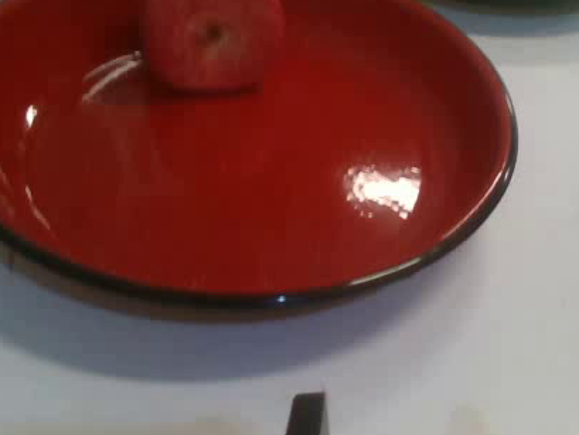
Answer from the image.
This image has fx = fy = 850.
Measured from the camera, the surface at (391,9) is 439 mm away.
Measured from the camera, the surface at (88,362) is 311 mm away.
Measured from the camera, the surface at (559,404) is 313 mm away.
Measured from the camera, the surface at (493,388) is 315 mm away.
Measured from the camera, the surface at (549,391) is 316 mm away.
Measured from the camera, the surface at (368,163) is 395 mm away.
